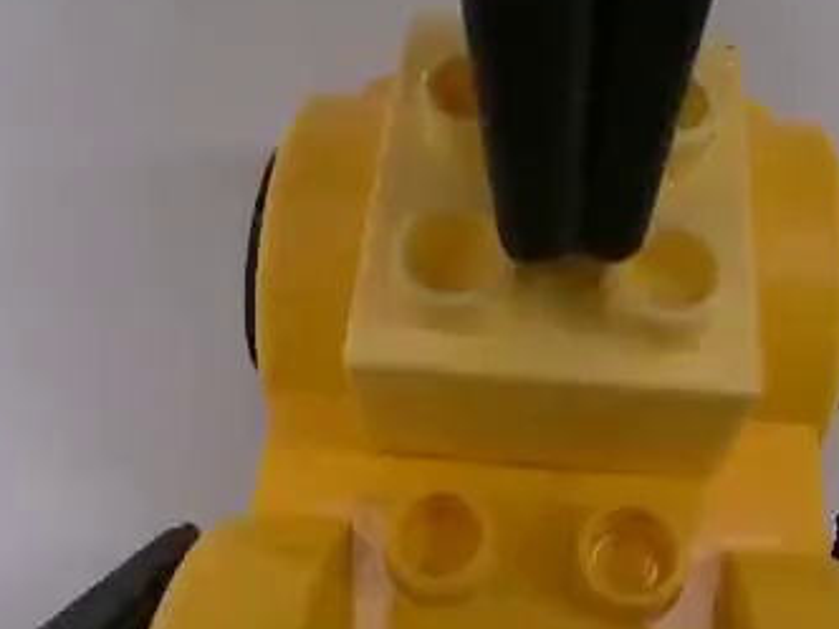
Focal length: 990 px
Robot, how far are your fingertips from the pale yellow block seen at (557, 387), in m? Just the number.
0.029
